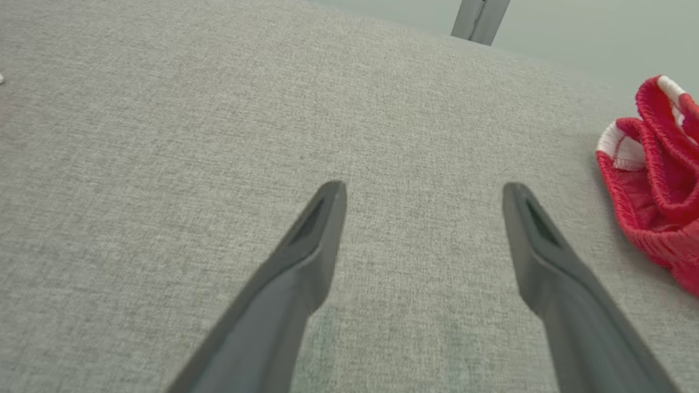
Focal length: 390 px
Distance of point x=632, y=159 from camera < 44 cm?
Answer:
Yes
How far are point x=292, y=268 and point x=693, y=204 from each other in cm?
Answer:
18.0
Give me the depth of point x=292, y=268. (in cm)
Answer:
7.9
